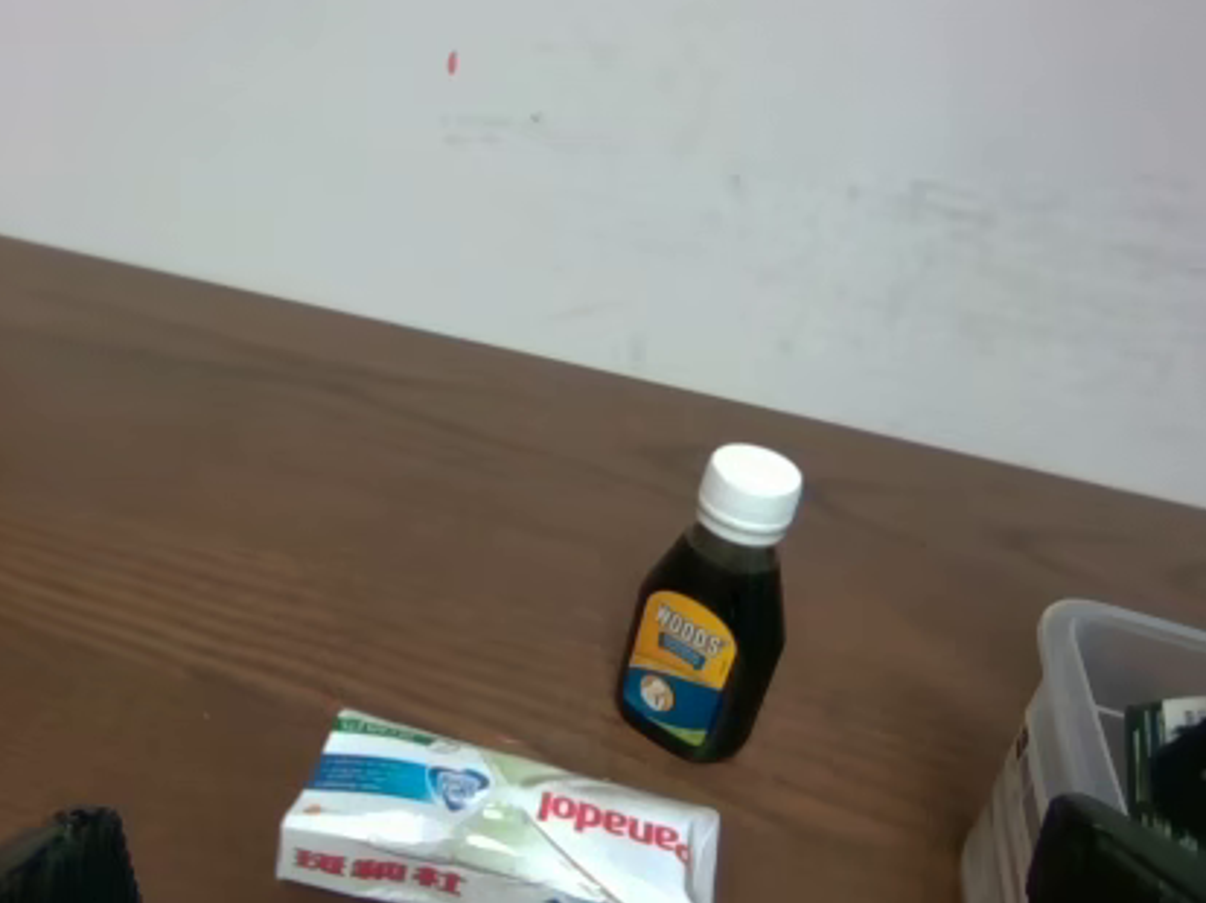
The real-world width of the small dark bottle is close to 4.7 centimeters.
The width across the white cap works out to 3.0 centimeters.
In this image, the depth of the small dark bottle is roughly 31.4 centimeters.
